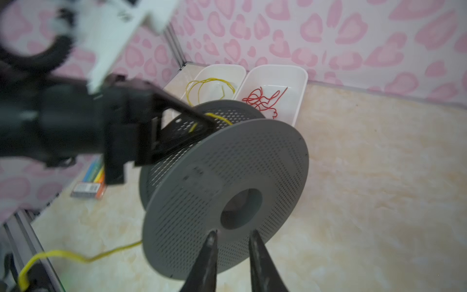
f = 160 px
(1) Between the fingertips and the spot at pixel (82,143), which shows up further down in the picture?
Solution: The fingertips.
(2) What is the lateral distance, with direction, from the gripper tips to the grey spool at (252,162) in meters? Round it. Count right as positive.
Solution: 0.02
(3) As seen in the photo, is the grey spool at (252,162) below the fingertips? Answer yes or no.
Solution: No.
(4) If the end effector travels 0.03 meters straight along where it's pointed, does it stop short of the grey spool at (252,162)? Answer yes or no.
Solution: Yes.
